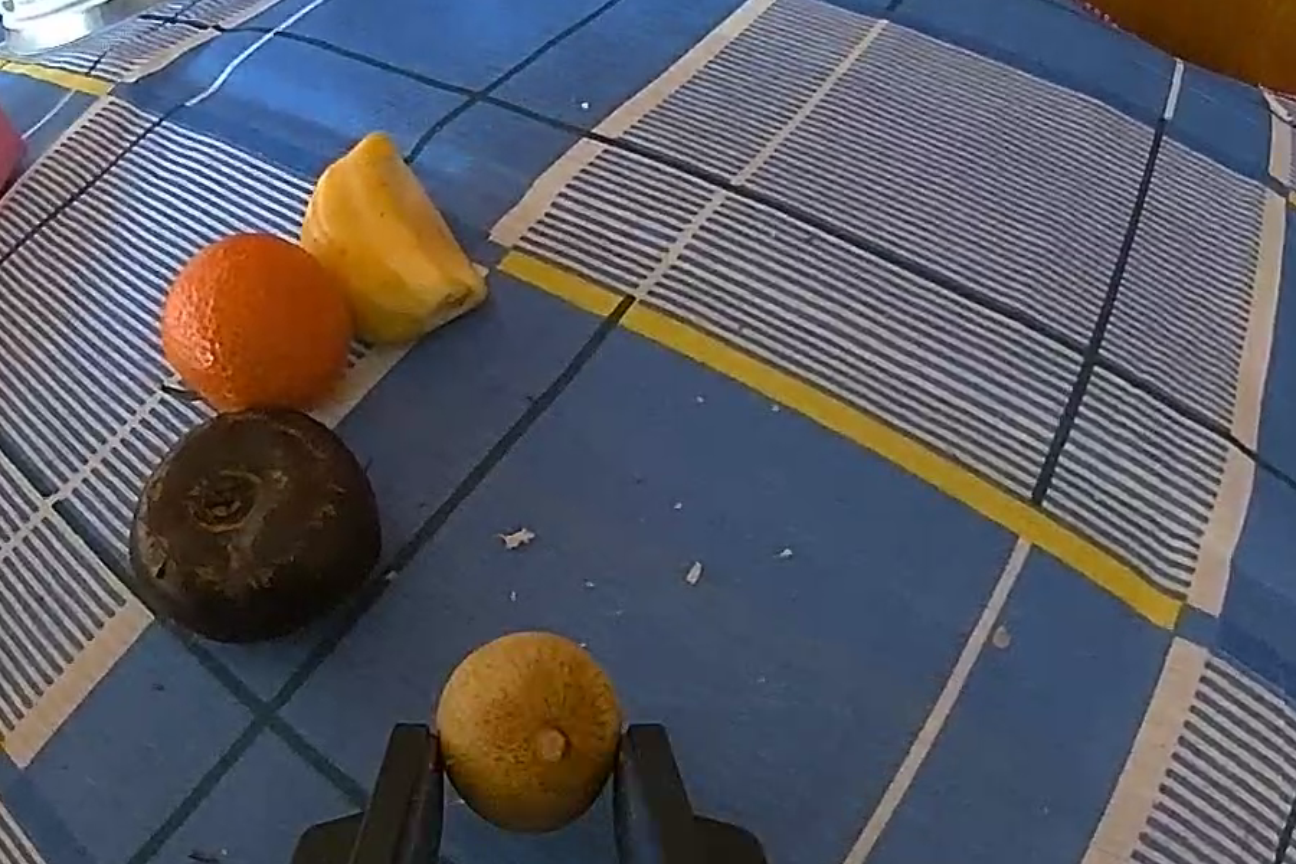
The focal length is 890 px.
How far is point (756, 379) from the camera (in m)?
0.171
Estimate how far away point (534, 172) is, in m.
0.211
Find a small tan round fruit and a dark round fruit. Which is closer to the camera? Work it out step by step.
Small tan round fruit: pixel (524, 719), depth ≈ 11.3 cm
Dark round fruit: pixel (252, 530), depth ≈ 14.5 cm
Compare the depths: 11.3 < 14.5
Closer: small tan round fruit
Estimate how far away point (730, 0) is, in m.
0.245
